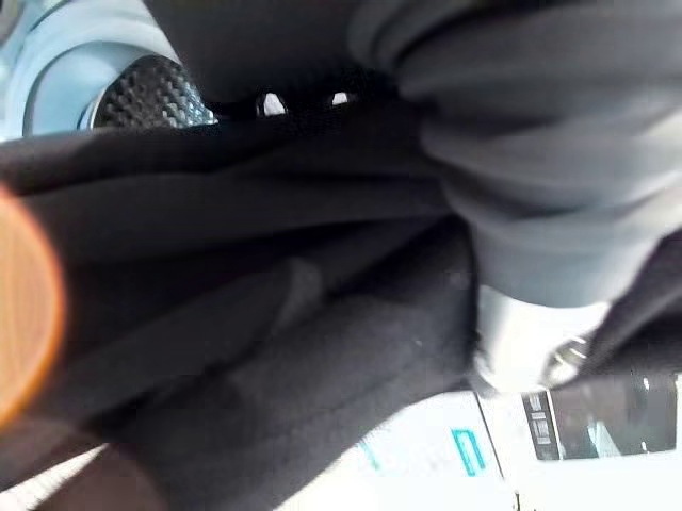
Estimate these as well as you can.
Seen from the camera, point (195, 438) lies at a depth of 0.088 m.
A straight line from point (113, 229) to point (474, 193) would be 0.095 m long.
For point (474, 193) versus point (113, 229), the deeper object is point (113, 229).
